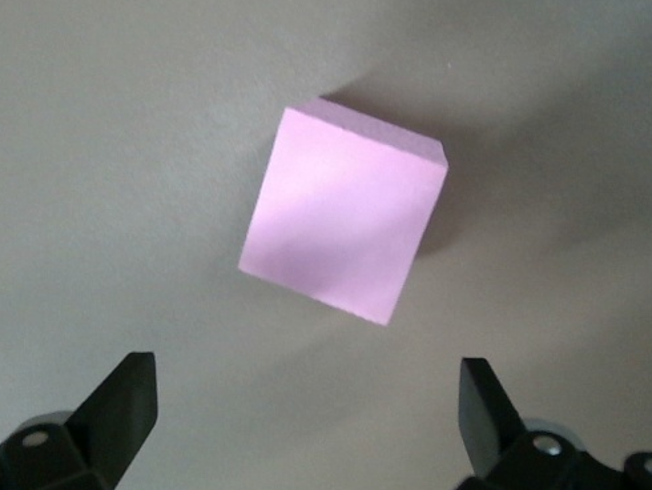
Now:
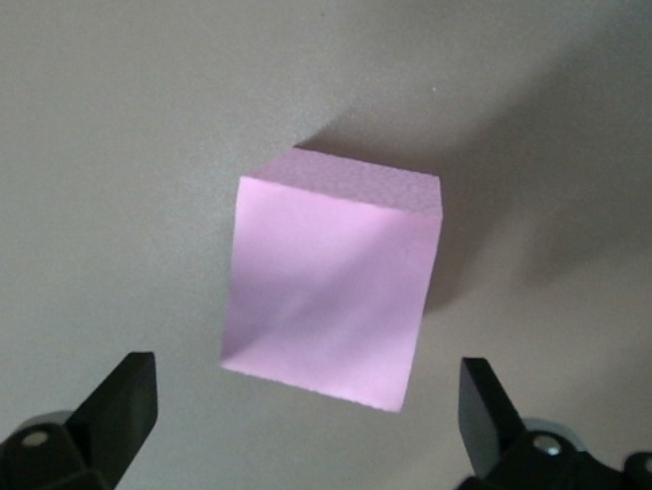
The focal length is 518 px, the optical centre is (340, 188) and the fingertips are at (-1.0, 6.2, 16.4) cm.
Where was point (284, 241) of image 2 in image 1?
[312, 167]
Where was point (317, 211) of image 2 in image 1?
[346, 145]
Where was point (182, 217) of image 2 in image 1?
[207, 146]
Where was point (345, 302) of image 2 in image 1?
[355, 226]
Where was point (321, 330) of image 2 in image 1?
[331, 247]
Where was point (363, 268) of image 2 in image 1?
[376, 199]
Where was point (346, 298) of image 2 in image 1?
[357, 223]
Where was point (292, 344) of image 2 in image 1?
[302, 256]
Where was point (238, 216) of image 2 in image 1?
[278, 139]
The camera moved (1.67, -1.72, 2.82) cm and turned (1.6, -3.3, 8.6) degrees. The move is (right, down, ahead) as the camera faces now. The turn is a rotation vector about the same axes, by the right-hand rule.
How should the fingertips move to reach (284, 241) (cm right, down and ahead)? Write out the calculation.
Same point in image 1: (312, 167)
Lens distortion: small
Corrected for the turn = (312, 167) rotated by (-1.6, 3.3, -8.6) degrees = (340, 184)
Parallax in y = 184 − 241 = -57 px
Pixels from centre = 184 − 188 = -4 px
Depth = (focal length × move down − pixels from centre × move ahead) / parallax = (518 × (-1.72) − (-4) × 2.82) / (-57) = (-890.96 − (-11.28)) / (-57) = -879.68 / (-57) = 15.4 cm
Right of the camera = (x − centre x) × depth / focal length = (284 − 340) × 15.4 / 518 = -1.7 cm
Down from the camera = (y − centre y) × depth / focal length = (241 − 188) × 15.4 / 518 = 1.6 cm
From the fingertips = (right, down, depth) − fingertips = (-1.7, 1.6, 15.4) − (-1.0, 6.2, 16.4) = (-0.7, -4.6, -1.0) cm
Would the fingertips close on that exact spot? no
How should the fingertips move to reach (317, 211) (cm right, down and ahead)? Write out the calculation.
Same point in image 1: (346, 145)
Lens distortion: small
Corrected for the turn = (346, 145) rotated by (-1.6, 3.3, -8.6) degrees = (370, 157)
Parallax in y = 157 − 211 = -54 px
Pixels from centre = 157 − 188 = -31 px
Depth = (focal length × move down − pixels from centre × move ahead) / parallax = (518 × (-1.72) − (-31) × 2.82) / (-54) = (-890.96 − (-87.42)) / (-54) = -803.54 / (-54) = 14.9 cm
Right of the camera = (x − centre x) × depth / focal length = (317 − 340) × 14.9 / 518 = -0.7 cm
Down from the camera = (y − centre y) × depth / focal length = (211 − 188) × 14.9 / 518 = 0.7 cm
From the fingertips = (right, down, depth) − fingertips = (-0.7, 0.7, 14.9) − (-1.0, 6.2, 16.4) = (0.3, -5.5, -1.5) cm
Would the fingertips close on that exact spot? no
